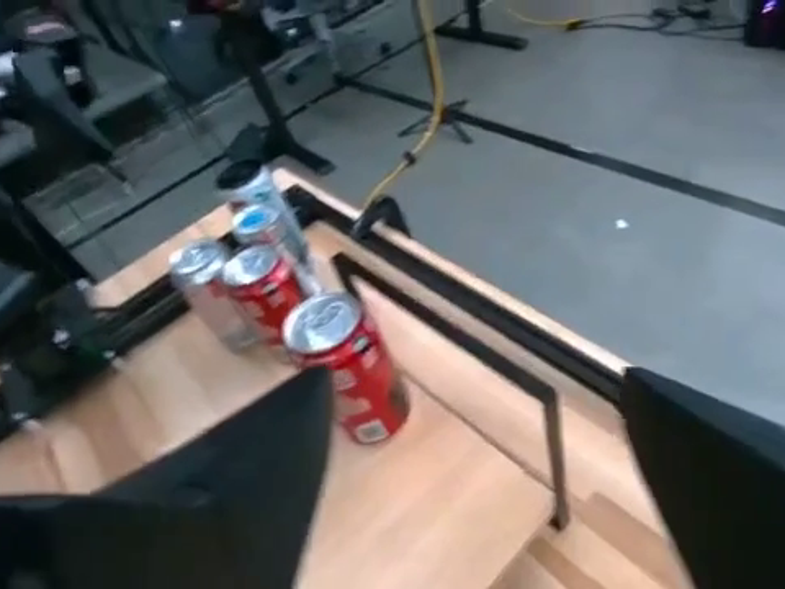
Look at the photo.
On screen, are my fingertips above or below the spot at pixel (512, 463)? Above.
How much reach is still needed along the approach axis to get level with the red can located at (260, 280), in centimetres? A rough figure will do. Around 37 centimetres.
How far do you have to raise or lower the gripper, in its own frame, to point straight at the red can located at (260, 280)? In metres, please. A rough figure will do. 0.11 metres down.
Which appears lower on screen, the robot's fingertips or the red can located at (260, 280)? The robot's fingertips.
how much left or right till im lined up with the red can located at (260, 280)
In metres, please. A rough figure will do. 0.18 metres left.
